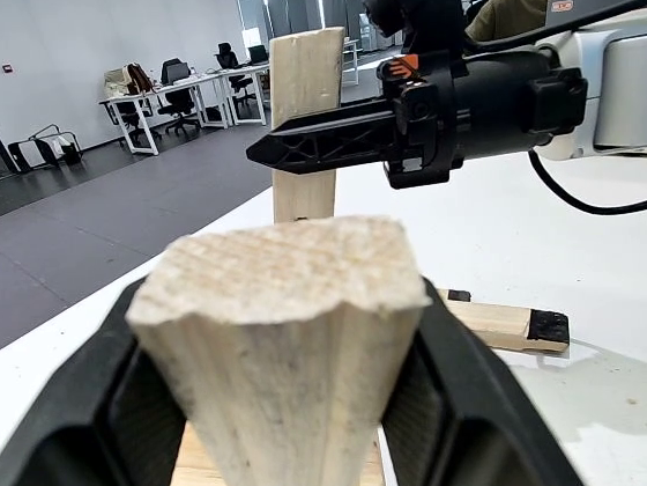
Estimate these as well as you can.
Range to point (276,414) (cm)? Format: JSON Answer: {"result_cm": 6.5}
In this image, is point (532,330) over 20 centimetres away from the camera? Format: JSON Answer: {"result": true}
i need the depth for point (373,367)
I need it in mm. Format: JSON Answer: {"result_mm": 60}
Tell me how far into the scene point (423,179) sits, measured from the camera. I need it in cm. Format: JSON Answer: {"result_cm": 19.5}
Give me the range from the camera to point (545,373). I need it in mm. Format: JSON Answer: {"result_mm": 269}
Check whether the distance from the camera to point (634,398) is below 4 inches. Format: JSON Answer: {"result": false}
